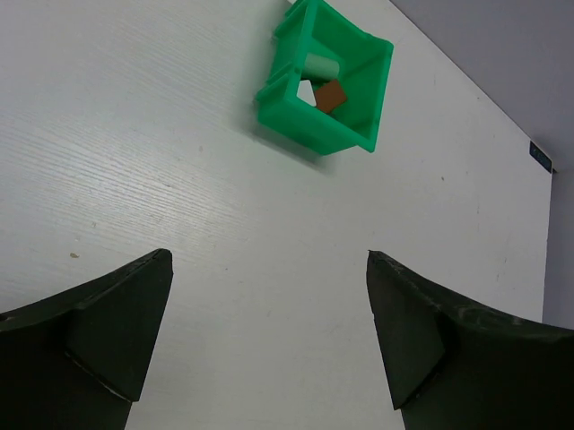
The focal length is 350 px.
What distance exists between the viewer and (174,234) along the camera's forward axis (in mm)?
340

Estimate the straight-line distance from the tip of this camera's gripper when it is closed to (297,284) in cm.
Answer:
26.8

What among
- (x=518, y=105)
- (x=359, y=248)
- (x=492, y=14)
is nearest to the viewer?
(x=359, y=248)

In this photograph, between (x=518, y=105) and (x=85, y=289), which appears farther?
(x=518, y=105)

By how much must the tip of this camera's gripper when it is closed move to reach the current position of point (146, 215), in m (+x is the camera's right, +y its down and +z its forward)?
(-0.119, -0.020, 0.178)

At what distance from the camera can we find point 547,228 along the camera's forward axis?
770 mm

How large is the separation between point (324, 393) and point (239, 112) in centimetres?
34.1

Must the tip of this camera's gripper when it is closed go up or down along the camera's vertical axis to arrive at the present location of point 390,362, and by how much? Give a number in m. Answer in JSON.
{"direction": "down", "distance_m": 0.031}

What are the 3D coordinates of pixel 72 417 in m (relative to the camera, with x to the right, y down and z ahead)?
(-0.049, 0.047, 0.082)

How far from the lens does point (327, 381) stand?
16.62 inches

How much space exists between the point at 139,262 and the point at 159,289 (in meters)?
0.02

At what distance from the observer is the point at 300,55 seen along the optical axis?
34.0 centimetres

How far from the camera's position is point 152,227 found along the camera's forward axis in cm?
32.9

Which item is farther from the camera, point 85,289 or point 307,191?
point 307,191

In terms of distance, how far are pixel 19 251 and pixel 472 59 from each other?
2.311ft

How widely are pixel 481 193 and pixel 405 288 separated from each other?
2.064ft

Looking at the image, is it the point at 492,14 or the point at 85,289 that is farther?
the point at 492,14

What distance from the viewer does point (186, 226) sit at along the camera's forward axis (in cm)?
34.7

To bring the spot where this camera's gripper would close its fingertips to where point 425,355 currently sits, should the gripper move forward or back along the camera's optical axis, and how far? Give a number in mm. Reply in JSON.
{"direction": "back", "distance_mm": 62}

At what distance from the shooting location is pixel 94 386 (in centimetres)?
8.9

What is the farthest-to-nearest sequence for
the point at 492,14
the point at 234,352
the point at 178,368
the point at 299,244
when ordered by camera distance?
the point at 492,14, the point at 299,244, the point at 234,352, the point at 178,368

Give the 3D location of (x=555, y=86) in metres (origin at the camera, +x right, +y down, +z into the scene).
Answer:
(0.485, -0.233, 0.613)

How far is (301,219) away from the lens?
0.42m

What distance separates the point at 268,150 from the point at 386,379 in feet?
1.12

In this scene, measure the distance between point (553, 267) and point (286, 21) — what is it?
0.80 m

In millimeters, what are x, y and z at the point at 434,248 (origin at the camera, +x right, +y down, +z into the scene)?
(242, 47, 550)

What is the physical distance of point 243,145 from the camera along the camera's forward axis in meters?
0.39
